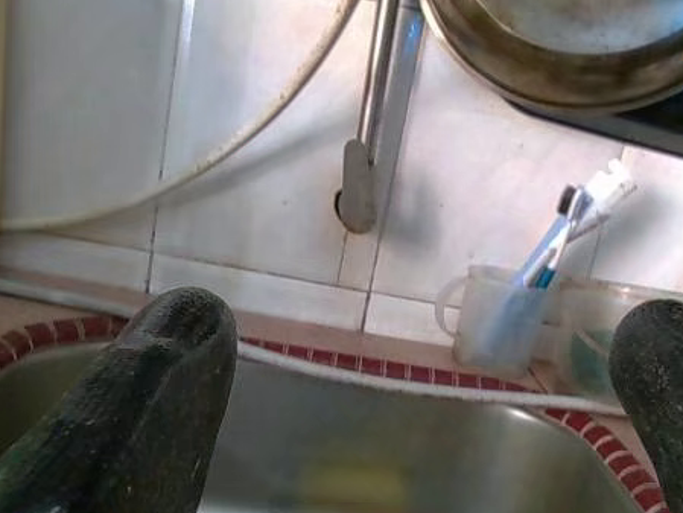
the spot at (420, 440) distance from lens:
18.5in
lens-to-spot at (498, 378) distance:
19.2in
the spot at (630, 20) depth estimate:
16.5in
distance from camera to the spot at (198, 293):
3.9in
